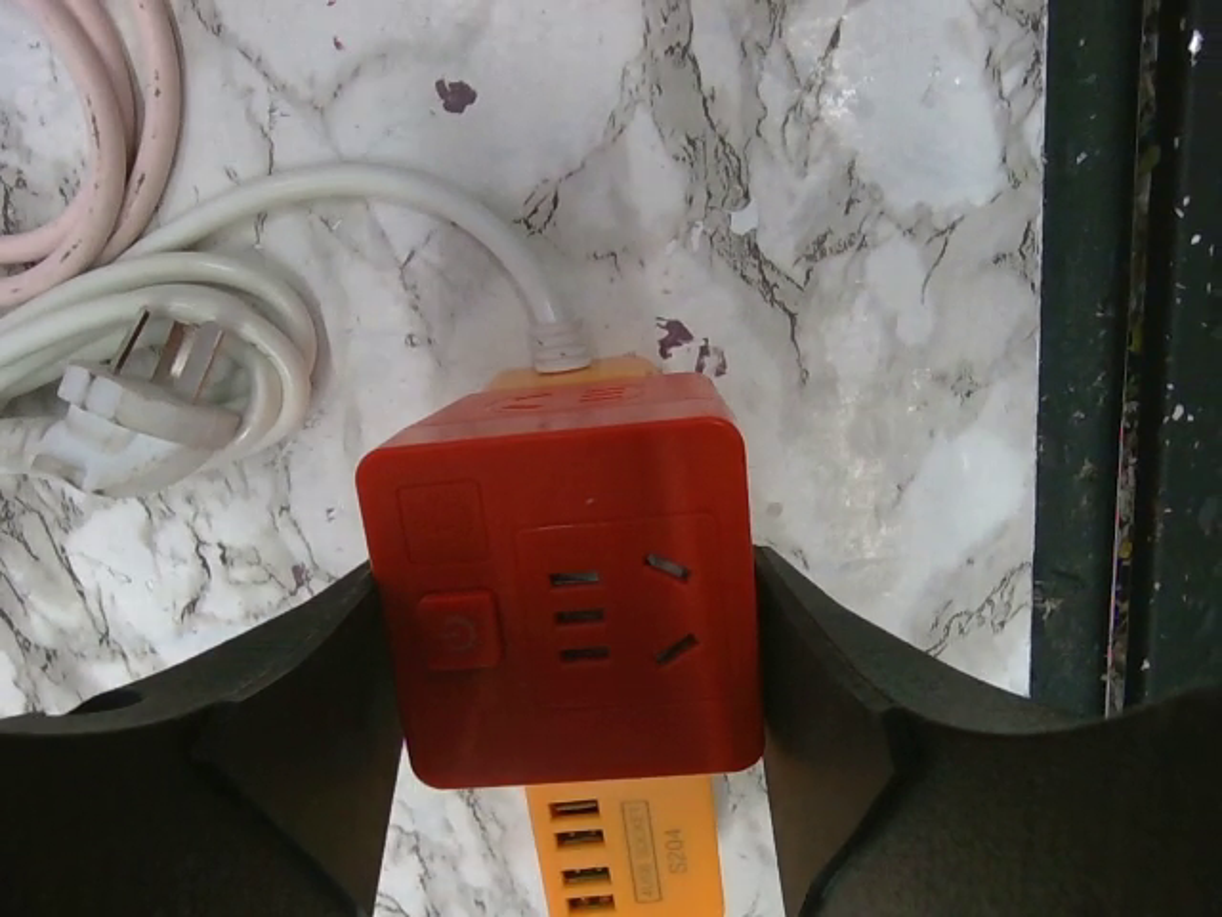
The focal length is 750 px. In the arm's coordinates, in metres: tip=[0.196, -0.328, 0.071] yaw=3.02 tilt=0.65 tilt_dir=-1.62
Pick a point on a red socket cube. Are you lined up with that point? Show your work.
Red socket cube: at (564, 497)
Going straight down, the gripper lands at: (583, 562)
Gap right in the picture ≈ 0.001 m
Gap up in the picture ≈ 0.022 m
Picture right, in the arm's axes = (cos(yaw), sin(yaw)) = (cos(3.02), sin(3.02)) = (-0.993, 0.121)
Picture up, in the arm's axes = (-sin(yaw), cos(yaw)) = (-0.121, -0.993)
Move = gap right × picture right + gap up × picture up = 0.001 × (-0.993, 0.121) + 0.022 × (-0.121, -0.993) = (-0.004, -0.022) m
Target = tip + move = (0.196, -0.328) + (-0.004, -0.022) = (0.192, -0.350) m
Distance to move = √((-0.004)² + (-0.022)²) = 0.022 m
Lined up (within 0.02 m)? 0.022 ≥ 0.02, so no
